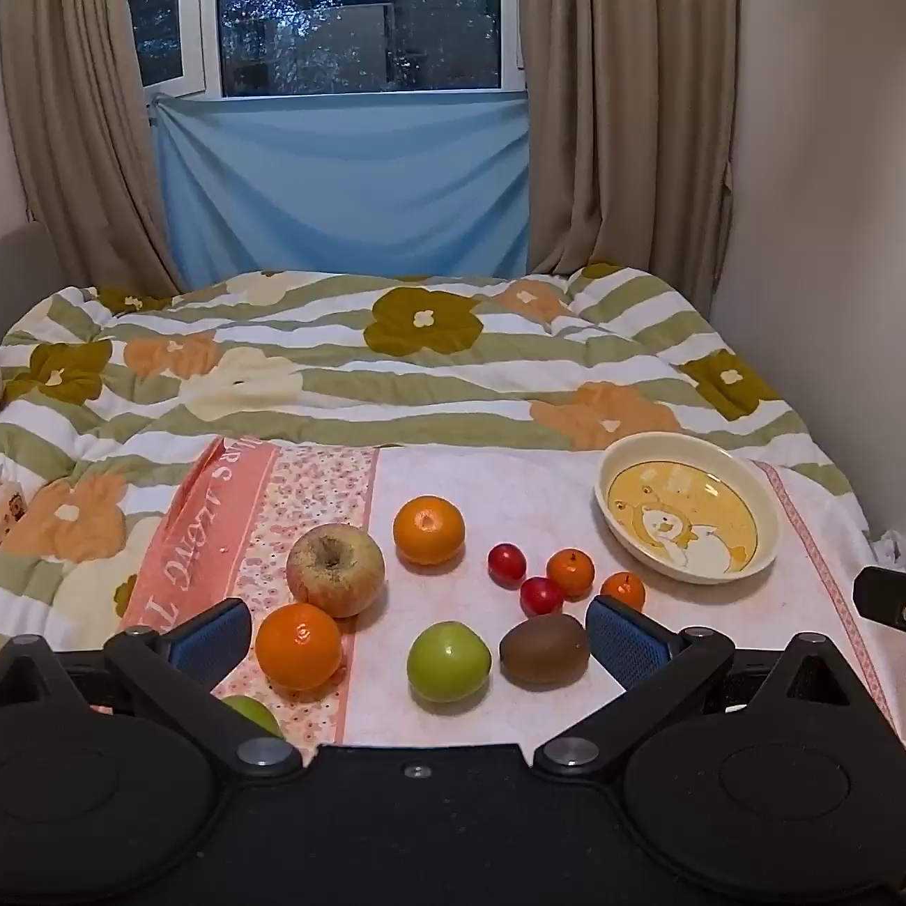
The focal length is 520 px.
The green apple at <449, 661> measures 5.6 cm across.
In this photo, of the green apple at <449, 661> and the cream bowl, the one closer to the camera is the green apple.
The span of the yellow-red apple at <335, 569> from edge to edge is 7.2 cm.
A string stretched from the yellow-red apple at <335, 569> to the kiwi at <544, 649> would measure 15.7 cm.
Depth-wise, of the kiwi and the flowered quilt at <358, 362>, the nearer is the kiwi.
